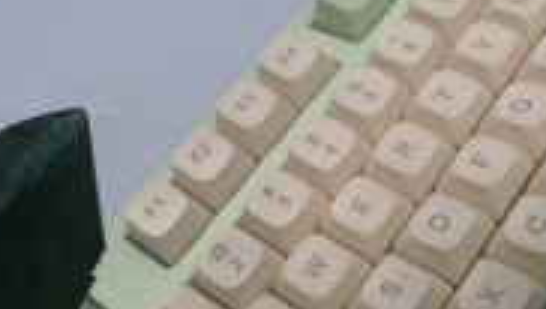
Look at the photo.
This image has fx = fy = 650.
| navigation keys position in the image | navigation keys not visible |
| keyboard in view | yes |
